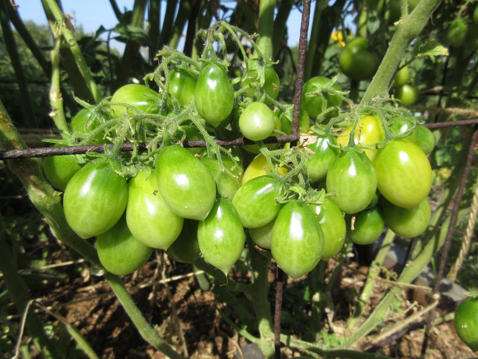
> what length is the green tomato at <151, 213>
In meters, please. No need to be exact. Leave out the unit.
0.04
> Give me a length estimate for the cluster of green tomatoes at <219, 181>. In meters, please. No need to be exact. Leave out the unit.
0.23
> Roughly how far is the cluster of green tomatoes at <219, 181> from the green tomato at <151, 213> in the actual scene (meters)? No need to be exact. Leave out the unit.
0.04
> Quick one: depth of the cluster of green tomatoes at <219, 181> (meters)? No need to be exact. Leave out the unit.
0.23
